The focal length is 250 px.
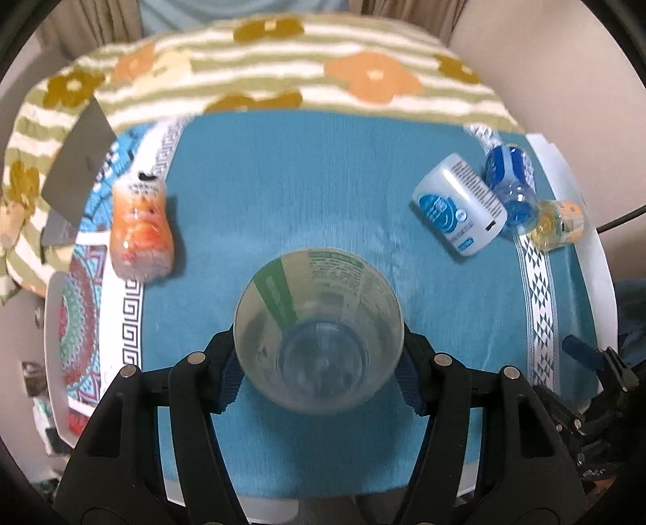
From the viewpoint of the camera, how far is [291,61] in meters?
0.579

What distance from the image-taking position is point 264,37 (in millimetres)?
615

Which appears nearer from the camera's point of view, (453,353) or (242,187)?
(453,353)

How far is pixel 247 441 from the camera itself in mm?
154

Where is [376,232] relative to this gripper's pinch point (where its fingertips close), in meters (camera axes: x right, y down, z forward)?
(0.051, -0.049, 0.090)

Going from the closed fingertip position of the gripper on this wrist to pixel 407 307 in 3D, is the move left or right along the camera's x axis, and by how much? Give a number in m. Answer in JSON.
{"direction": "right", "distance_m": 0.075}

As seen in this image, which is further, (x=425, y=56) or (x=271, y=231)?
(x=425, y=56)

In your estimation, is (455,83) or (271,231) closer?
(271,231)

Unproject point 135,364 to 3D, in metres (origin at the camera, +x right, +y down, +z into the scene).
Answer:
(-0.174, 0.109, 0.166)

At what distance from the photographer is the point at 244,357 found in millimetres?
83

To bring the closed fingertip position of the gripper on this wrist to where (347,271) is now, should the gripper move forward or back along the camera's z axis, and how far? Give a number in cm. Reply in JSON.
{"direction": "back", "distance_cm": 2.7}

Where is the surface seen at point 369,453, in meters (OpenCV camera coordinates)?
(0.041, 0.175, 0.155)

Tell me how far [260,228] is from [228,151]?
4.05 inches

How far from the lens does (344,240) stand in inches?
8.52

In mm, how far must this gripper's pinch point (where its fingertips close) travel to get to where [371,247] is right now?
102

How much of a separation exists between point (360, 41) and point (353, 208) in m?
0.801

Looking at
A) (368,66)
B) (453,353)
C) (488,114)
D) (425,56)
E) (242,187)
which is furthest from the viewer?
(425,56)

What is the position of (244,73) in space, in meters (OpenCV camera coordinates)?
(-0.218, -0.496, 0.558)

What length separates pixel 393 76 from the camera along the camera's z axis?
585 mm

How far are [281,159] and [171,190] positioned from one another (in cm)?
12.3

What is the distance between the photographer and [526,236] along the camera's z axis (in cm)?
23.2

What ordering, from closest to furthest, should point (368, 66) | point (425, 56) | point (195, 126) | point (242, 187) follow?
point (242, 187) < point (195, 126) < point (368, 66) < point (425, 56)

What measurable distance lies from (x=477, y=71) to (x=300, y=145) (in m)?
1.150

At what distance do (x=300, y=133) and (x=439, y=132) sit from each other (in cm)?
18.1

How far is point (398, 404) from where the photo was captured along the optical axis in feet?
0.562

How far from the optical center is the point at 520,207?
0.185 metres

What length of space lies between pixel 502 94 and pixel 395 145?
0.949 meters
